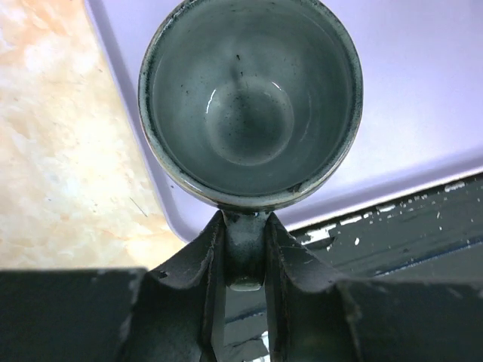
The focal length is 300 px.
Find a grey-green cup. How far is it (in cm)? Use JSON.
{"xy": [250, 83], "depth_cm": 12.9}
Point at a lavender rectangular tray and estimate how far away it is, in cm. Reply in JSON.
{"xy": [419, 139], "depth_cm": 24.2}
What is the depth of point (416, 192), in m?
0.256
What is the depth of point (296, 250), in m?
0.093
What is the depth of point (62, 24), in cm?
19.7
